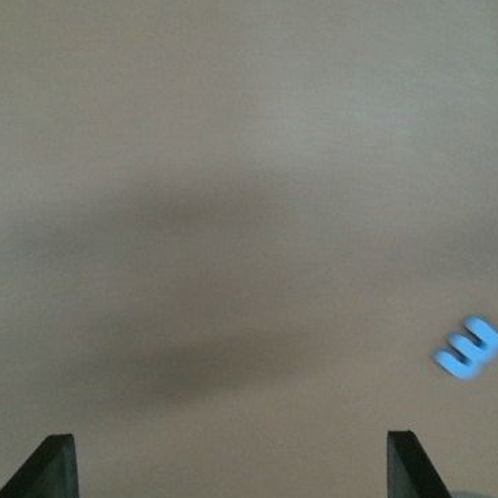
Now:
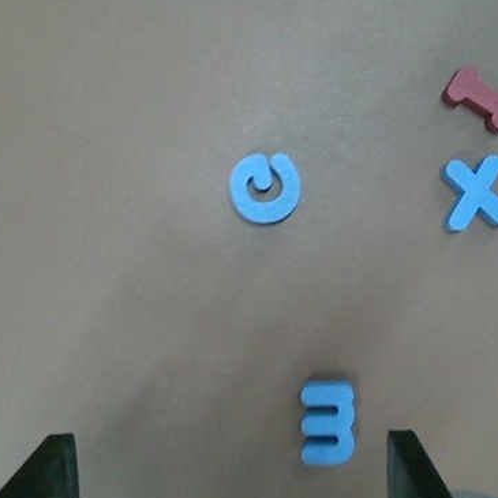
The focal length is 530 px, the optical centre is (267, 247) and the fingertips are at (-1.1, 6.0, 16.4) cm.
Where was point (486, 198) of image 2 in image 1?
out of view
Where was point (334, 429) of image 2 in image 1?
[472, 355]
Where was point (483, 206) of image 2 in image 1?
out of view
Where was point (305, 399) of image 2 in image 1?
[469, 323]
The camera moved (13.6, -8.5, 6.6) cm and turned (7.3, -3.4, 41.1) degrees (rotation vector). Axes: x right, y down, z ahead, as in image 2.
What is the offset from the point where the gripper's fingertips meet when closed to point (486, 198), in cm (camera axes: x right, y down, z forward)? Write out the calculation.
In image 1: out of view, so can't triangulate
Depth by eye ≈ 23.4 cm
Right of the camera = (x − centre x) × depth / focal length = (486 − 267) × 23.4 / 530 = 9.7 cm
Down from the camera = (y − centre y) × depth / focal length = (198 − 247) × 23.4 / 530 = -2.2 cm
From the fingertips = (right, down, depth) − fingertips = (9.7, -2.2, 23.4) − (-1.1, 6.0, 16.4) = (10.8, -8.2, 7.0) cm
Is that point where the fingertips would close? no
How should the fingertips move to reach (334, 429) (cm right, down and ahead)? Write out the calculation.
In image 1: (472, 355)
Lens distortion: small
Corrected for the turn = (472, 355) rotated by (-7.3, 3.4, -41.1) degrees = (555, 243)
Disparity in x = 555 − 334 = 221 px
Pixels from centre = 555 − 267 = 288 px
Depth = (focal length × move right − pixels from centre × move ahead) / disparity = (530 × 13.6 − 288 × 6.6) / 221 = (7208 − 1900.8) / 221 = 5307.2 / 221 = 24.0 cm
Right of the camera = (x − centre x) × depth / focal length = (334 − 267) × 24.0 / 530 = 3.0 cm
Down from the camera = (y − centre y) × depth / focal length = (429 − 247) × 24.0 / 530 = 8.2 cm
From the fingertips = (right, down, depth) − fingertips = (3.0, 8.2, 24.0) − (-1.1, 6.0, 16.4) = (4.1, 2.2, 7.6) cm
Is that point where the fingertips would close? no
